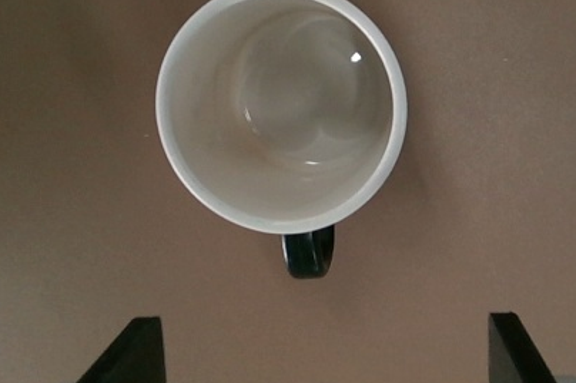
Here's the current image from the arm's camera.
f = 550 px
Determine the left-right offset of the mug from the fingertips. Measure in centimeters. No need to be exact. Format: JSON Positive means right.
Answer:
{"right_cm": -3}
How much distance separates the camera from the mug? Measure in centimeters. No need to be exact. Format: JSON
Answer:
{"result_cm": 29}
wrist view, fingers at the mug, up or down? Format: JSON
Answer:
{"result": "up"}
